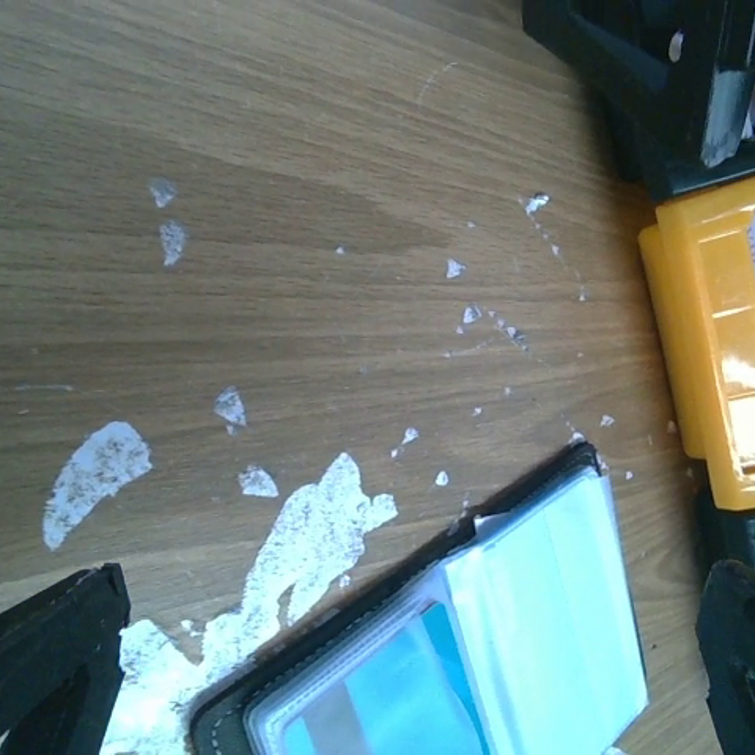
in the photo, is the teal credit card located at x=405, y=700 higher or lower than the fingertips Lower
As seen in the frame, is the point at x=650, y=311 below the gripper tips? Nope
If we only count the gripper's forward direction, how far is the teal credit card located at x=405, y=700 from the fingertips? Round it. 0.04 m
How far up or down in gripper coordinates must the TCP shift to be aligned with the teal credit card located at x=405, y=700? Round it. 0.07 m down
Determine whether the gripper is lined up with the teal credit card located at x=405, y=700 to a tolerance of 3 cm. Nope
